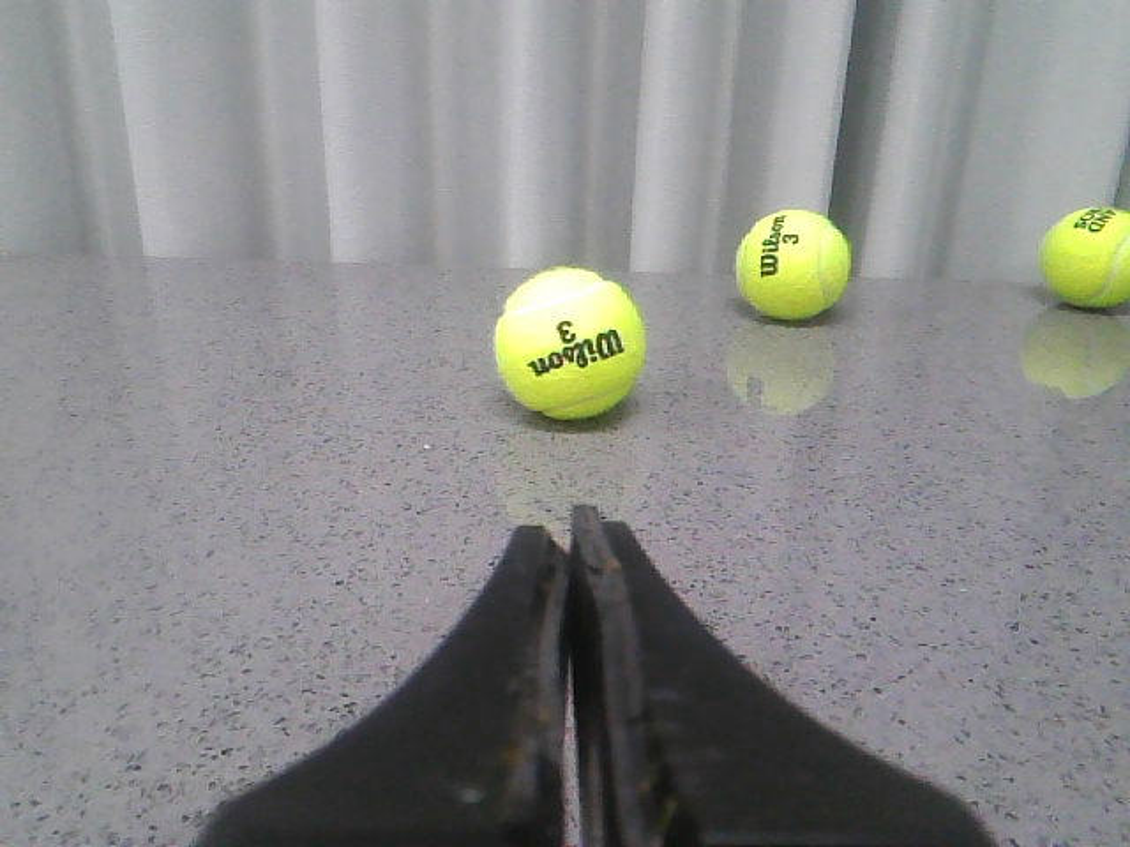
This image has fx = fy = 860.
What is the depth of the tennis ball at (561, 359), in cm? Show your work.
True span ≈ 6.5 cm
Edges: (538, 410), (600, 277)
Apparent span = √((600 − 538)² + (410 − 277)²) = 147 px
Distance from the camera = focal length × true span / apparent span = 860 × 6.5 / 147 = 38.0 cm
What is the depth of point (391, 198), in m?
0.654
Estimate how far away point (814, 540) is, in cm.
30.4
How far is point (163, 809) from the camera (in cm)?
19.5
